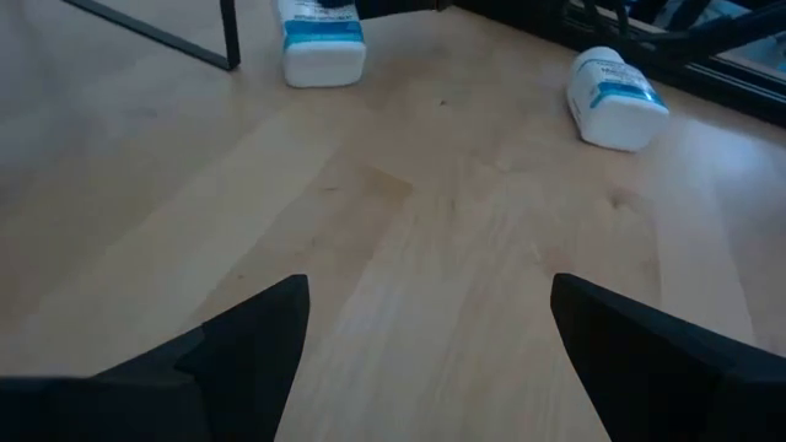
If the bottle at <615, 103> were pushed a little toward the right edge of the frame, would it get farther from the centre? -> yes
If a cursor that belongs on the blue-striped label at <303, 31> sat on the bottle at <615, 103> instead, which way would it be off, left or right? -> right
